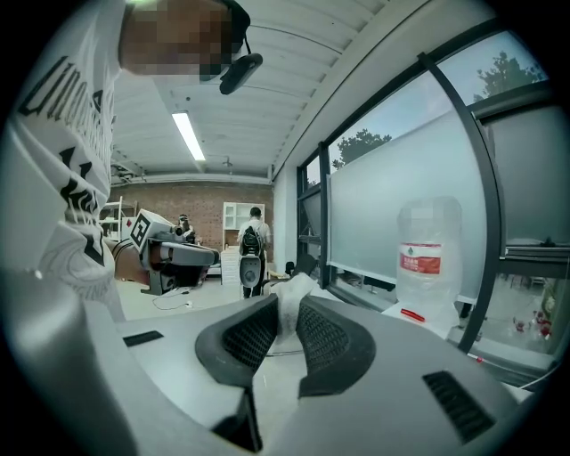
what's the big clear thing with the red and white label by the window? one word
bottle
How far is point x=219, y=195 from me, looking through this camera? Round it. Say it as you would aloud.
Three hundred twenty-three centimetres
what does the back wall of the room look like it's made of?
reddish-brown brick
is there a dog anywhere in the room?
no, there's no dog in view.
